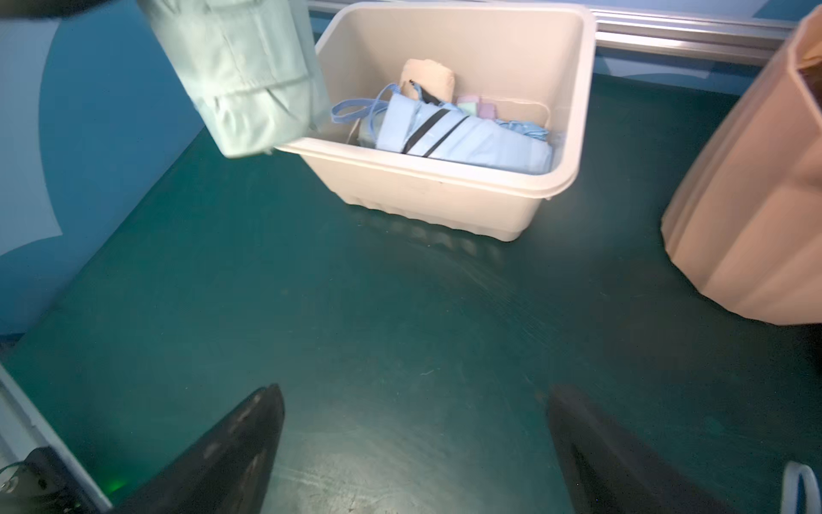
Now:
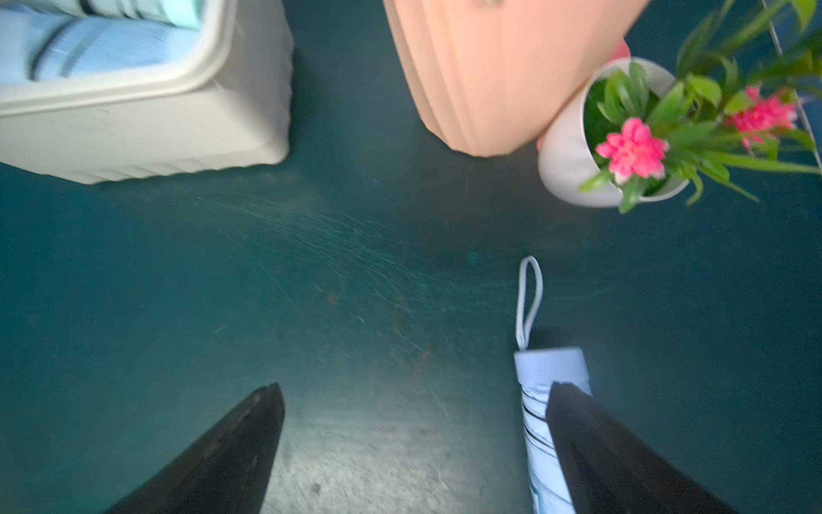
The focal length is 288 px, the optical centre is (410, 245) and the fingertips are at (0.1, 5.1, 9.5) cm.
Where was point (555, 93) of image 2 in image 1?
out of view
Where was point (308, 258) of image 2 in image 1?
[521, 344]
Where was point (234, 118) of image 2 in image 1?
[522, 214]
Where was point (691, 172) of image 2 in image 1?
out of view
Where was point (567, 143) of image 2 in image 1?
out of view
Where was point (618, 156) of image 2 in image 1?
out of view
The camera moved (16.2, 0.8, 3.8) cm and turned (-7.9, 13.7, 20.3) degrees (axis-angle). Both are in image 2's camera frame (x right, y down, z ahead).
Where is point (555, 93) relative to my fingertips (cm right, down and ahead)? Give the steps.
Match in image 1: out of view, so can't triangulate
Depth by eye ≈ 22.1 cm
Right of the camera ≈ 11.1 cm
Down from the camera ≈ -10.8 cm
Offset = (right, down, depth) − fingertips = (11.1, -10.8, 22.1) − (0.1, 5.1, 9.5) = (11.0, -15.9, 12.6) cm
Is that point where the fingertips would close? no
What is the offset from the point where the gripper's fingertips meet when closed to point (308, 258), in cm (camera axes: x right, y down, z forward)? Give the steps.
Match in image 1: (521, 344)
Lens distortion: small
Corrected for the turn = (521, 344) rotated by (7.9, -13.7, -20.3) degrees = (464, 268)
Parallax in x = 464 − 308 = 156 px
Pixels from centre = 464 − 410 = 54 px
Depth = (focal length × move right − pixels from centre × move ahead) / parallax = (288 × 16.2 − 54 × 3.8) / 156 = (4665.6 − 205.2) / 156 = 4460.4 / 156 = 28.6 cm
Right of the camera = (x − centre x) × depth / focal length = (308 − 410) × 28.6 / 288 = -10.1 cm
Down from the camera = (y − centre y) × depth / focal length = (258 − 245) × 28.6 / 288 = 1.3 cm
Offset = (right, down, depth) − fingertips = (-10.1, 1.3, 28.6) − (0.1, 5.1, 9.5) = (-10.2, -3.8, 19.1) cm
Is that point where the fingertips would close? no
